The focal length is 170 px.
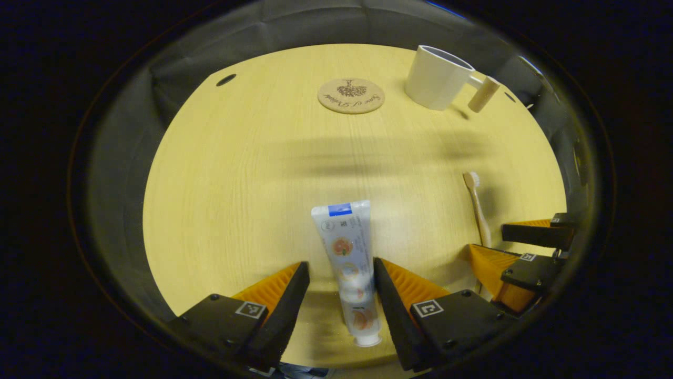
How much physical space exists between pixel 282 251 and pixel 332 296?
7.3 centimetres

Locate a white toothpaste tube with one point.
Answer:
(349,265)

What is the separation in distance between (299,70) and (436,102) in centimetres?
24.4

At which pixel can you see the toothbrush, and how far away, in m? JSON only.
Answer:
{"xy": [477, 205], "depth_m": 0.155}

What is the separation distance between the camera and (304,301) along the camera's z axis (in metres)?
0.139

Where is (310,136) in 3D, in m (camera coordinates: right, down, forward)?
(-0.031, -0.076, 0.185)

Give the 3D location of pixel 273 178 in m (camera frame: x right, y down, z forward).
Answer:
(-0.069, -0.018, 0.173)

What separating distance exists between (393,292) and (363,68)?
14.08 inches

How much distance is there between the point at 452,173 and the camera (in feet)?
0.559

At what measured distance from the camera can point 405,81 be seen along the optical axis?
0.216m

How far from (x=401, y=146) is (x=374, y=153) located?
37mm

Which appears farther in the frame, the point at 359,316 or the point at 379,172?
the point at 379,172

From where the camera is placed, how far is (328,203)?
0.164m

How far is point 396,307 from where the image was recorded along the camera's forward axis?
0.072m

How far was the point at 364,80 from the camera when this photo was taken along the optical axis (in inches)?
8.18

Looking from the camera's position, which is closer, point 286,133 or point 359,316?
point 359,316

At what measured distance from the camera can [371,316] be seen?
0.375ft

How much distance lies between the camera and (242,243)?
0.155 m
